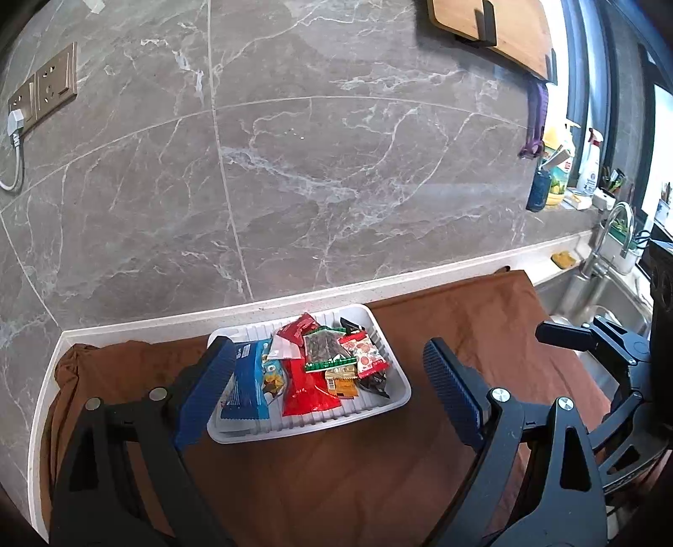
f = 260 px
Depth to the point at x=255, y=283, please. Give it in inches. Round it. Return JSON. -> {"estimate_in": 16}
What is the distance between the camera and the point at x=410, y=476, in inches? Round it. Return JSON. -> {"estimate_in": 10}
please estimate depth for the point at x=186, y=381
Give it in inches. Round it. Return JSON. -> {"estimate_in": 3}
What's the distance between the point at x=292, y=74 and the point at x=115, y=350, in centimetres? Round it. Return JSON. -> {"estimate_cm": 54}
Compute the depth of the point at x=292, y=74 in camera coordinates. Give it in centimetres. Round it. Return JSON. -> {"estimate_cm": 23}
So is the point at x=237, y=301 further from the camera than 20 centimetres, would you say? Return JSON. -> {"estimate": true}
